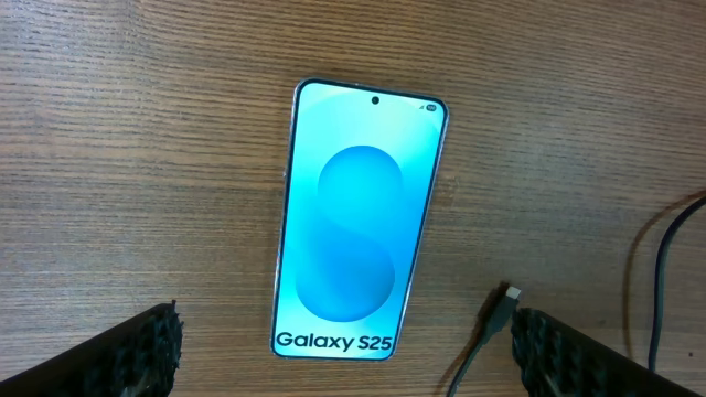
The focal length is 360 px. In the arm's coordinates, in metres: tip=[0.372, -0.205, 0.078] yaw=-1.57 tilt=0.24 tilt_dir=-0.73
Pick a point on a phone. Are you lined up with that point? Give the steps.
Phone: at (359, 226)
Where the gripper would land: (325, 222)
Error right in the image: about 0.016 m
Error up in the image: about -0.003 m
Image right, in the arm's axes = (cos(yaw), sin(yaw)) = (cos(-1.57), sin(-1.57)) = (0.001, -1.000)
Image up, in the arm's axes = (-sin(yaw), cos(yaw)) = (1.000, 0.001)
Move = error right * image right + error up * image up = 0.016 * (0.001, -1.000) + (-0.003) * (1.000, 0.001) = (-0.003, -0.016) m
Goal = tip + move = (0.372, -0.205) + (-0.003, -0.016) = (0.369, -0.221) m
Distance to move = sqrt((-0.003)^2 + (-0.016)^2) = 0.016 m
Lined up (within 0.02 m)? 0.016 < 0.02, so yes
